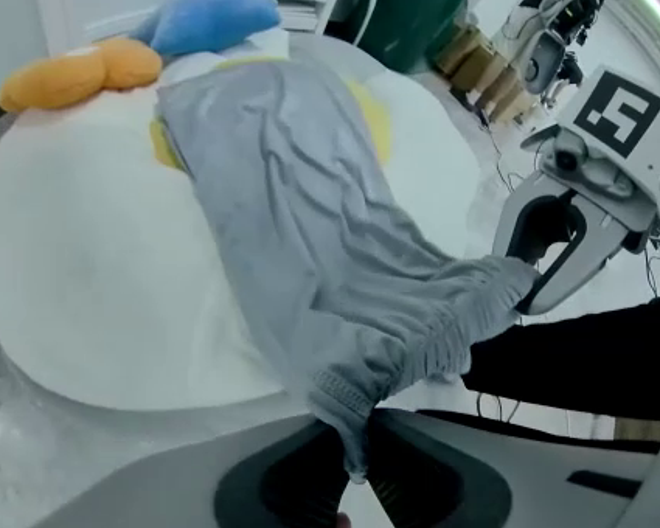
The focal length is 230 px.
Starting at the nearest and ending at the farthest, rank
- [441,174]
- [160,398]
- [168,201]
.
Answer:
1. [160,398]
2. [168,201]
3. [441,174]

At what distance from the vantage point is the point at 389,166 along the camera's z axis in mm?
324

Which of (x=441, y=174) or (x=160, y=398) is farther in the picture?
(x=441, y=174)

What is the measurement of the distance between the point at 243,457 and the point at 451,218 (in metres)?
0.37

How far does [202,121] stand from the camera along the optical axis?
23.1cm

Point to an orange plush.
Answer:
(72, 73)

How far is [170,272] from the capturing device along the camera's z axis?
179 mm

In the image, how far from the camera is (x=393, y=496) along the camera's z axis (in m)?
0.07

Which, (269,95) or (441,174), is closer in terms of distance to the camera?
(269,95)

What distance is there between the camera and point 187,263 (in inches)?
7.36

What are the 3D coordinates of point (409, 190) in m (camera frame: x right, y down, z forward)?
(0.110, -0.107, 0.319)

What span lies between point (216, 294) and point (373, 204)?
18.7 centimetres

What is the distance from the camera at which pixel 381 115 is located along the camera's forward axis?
1.202 feet

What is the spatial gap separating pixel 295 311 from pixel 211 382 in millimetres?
89

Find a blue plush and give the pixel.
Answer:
(218, 17)

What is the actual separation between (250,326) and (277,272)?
0.05 meters

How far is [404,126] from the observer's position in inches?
14.95

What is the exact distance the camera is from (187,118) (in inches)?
9.01

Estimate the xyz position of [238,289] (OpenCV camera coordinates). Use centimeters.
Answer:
(-7.8, 2.1, 19.6)
